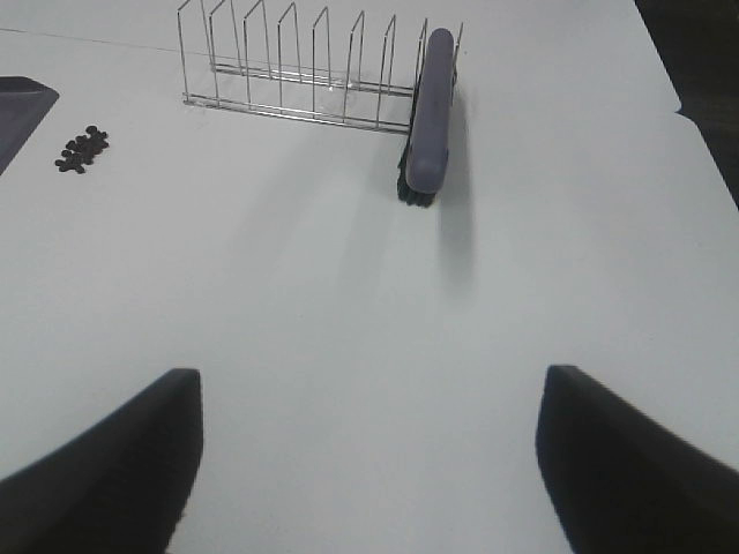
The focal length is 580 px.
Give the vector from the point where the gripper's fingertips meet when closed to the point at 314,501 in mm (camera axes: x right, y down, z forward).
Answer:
(-35, 122, 243)

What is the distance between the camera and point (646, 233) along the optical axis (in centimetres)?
56.0

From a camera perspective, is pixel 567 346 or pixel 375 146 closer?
pixel 567 346

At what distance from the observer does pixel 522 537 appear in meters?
0.356

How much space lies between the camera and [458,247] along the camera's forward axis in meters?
0.533

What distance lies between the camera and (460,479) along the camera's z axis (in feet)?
1.243

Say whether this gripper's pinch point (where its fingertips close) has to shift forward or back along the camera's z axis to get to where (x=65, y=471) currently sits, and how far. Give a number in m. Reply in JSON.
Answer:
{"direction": "back", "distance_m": 0.043}

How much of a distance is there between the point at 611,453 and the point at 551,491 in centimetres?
2.2

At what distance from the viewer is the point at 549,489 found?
103 mm

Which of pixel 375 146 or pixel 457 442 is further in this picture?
pixel 375 146

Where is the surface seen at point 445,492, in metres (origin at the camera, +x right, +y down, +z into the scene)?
(0.048, 0.151, 0.372)

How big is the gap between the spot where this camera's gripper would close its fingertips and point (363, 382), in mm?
311

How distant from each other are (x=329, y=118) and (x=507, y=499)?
458 millimetres

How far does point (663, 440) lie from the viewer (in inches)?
3.40

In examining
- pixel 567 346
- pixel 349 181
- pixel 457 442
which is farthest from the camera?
pixel 349 181

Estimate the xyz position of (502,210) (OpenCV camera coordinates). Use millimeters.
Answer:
(132, -46, 573)

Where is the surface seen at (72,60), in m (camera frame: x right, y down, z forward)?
(-0.372, -0.246, 0.729)

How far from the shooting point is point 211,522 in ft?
1.142

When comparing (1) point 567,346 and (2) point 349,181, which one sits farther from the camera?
(2) point 349,181

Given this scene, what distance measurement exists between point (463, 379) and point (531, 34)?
624 mm

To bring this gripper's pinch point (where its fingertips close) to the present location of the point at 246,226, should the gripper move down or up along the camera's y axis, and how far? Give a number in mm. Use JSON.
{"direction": "up", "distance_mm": 59}

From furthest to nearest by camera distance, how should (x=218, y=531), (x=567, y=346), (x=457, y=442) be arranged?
(x=567, y=346)
(x=457, y=442)
(x=218, y=531)

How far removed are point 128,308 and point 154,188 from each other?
0.499ft

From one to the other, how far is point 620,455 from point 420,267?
42.9 cm

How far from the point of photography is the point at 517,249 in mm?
535

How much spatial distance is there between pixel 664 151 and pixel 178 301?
0.548 m

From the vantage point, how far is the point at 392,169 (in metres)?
0.612
